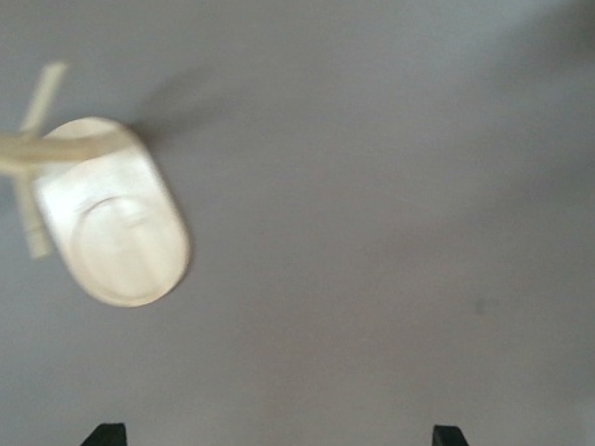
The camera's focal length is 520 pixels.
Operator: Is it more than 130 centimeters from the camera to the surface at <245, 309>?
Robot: No.
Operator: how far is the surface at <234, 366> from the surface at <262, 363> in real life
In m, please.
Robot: ~0.035 meters
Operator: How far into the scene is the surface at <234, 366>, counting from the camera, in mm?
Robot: Maybe 629 millimeters.
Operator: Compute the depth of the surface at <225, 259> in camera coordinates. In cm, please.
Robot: It's roughly 61.2 centimeters from the lens.
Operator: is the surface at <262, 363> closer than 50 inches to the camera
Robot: Yes.
